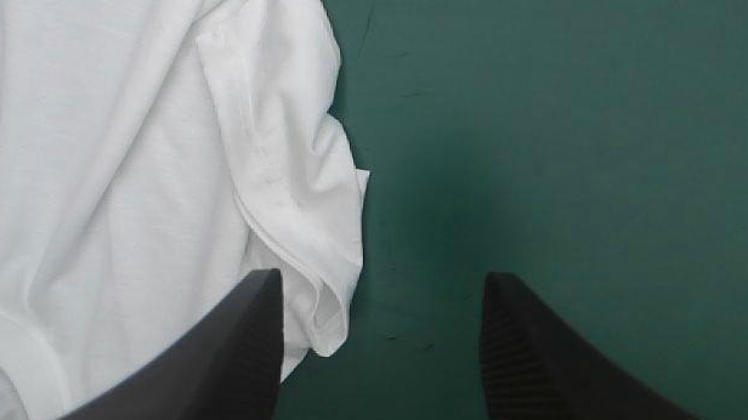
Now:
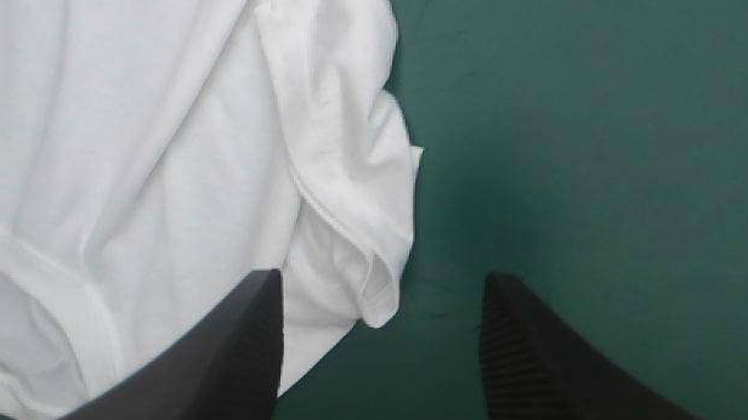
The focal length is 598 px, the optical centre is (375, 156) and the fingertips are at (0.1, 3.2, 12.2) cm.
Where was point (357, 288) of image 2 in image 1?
[306, 317]
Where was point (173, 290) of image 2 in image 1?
[122, 329]
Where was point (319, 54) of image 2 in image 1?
[262, 81]
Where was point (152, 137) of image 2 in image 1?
[95, 173]
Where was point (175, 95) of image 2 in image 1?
[117, 128]
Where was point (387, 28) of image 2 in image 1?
[329, 55]
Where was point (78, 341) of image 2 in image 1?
[24, 387]
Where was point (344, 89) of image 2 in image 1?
[287, 117]
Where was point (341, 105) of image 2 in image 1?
[285, 132]
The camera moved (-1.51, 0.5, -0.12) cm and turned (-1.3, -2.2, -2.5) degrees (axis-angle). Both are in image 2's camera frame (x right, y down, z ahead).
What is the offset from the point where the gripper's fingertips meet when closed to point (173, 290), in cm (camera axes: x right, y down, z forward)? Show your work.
Match in image 1: (122, 329)
Lens distortion: small
Without the rotation = (122, 329) rotated by (1.3, 2.2, 2.5) degrees = (143, 301)
Shift in x = 143 - 173 = -30 px
Pixels from centre = 143 - 375 = -232 px
Depth = (focal length * move right - pixels from centre * move ahead) / shift = (598 * (-1.51) - (-232) * (-0.12)) / (-30) = (-902.98 - 27.84) / (-30) = -930.82 / (-30) = 31.0 cm
Right of the camera = (x - centre x) * depth / focal length = (173 - 375) * 31.0 / 598 = -10.5 cm
Down from the camera = (y - centre y) * depth / focal length = (290 - 156) * 31.0 / 598 = 6.9 cm
From the fingertips = (right, down, depth) - fingertips = (-10.5, 6.9, 31.0) - (0.1, 3.2, 12.2) = (-10.6, 3.7, 18.8) cm
Would closing now pinch that exact spot? no
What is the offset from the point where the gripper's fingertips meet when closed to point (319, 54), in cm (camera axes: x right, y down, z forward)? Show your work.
Match in image 1: (262, 81)
Lens distortion: small
Without the rotation = (262, 81) rotated by (1.3, 2.2, 2.5) degrees = (289, 63)
Shift in x = 289 - 319 = -30 px
Pixels from centre = 289 - 375 = -86 px
Depth = (focal length * move right - pixels from centre * move ahead) / shift = (598 * (-1.51) - (-86) * (-0.12)) / (-30) = (-902.98 - 10.32) / (-30) = -913.3 / (-30) = 30.4 cm
Right of the camera = (x - centre x) * depth / focal length = (319 - 375) * 30.4 / 598 = -2.8 cm
Down from the camera = (y - centre y) * depth / focal length = (54 - 156) * 30.4 / 598 = -5.2 cm
From the fingertips = (right, down, depth) - fingertips = (-2.8, -5.2, 30.4) - (0.1, 3.2, 12.2) = (-2.9, -8.4, 18.2) cm
Would closing now pinch that exact spot? no
